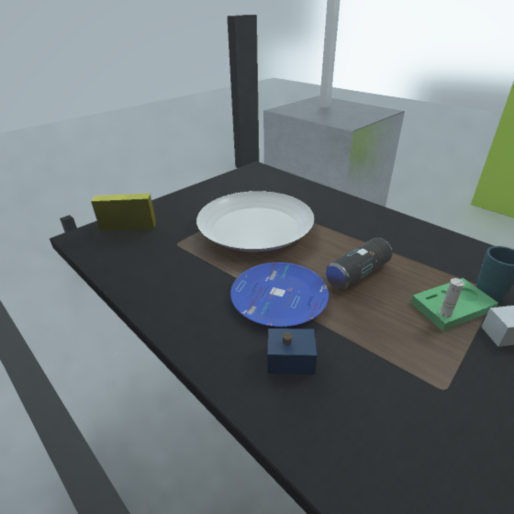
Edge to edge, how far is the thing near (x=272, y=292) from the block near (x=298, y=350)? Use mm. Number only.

31

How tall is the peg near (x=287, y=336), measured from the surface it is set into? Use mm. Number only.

11

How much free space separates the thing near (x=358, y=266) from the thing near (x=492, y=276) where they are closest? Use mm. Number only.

145

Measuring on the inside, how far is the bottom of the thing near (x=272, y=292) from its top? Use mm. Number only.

9

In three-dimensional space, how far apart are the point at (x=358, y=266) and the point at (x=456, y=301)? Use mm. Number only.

160

